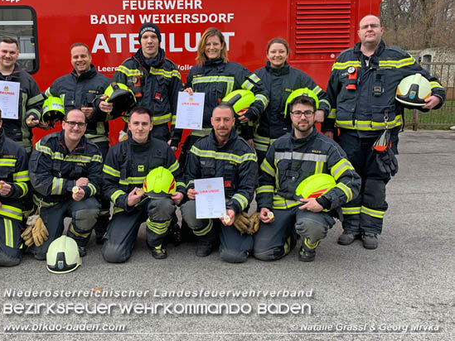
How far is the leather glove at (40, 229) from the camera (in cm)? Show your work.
Endpoints: (36, 218), (44, 242)
Real size ~ 21.9 cm
Size in the image = sqrt((44 - 36)**2 + (242 - 218)**2) = 25 px
Focal length ~ 460 px
Distance = focal length * real size / size in the image = 460 * 21.9 / 25 = 403.0 cm
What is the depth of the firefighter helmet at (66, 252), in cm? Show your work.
Endpoints: (63, 235), (63, 273)
Real size ~ 31.6 cm
Size in the image = 273 - 235 = 38 px
Distance = focal length * real size / size in the image = 460 * 31.6 / 38 = 382.5 cm
